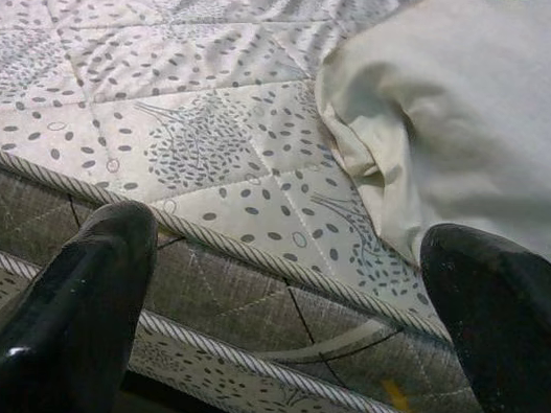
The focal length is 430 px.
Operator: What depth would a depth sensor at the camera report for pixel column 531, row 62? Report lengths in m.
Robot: 0.243 m
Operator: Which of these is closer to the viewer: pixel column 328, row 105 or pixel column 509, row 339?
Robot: pixel column 509, row 339
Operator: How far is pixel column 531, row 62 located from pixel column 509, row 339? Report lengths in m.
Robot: 0.228 m
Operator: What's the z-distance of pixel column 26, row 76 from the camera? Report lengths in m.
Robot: 0.306 m
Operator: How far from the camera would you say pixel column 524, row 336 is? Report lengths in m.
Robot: 0.067 m
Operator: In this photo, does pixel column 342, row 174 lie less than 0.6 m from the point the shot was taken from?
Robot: yes
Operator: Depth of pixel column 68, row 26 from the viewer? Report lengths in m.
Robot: 0.357 m
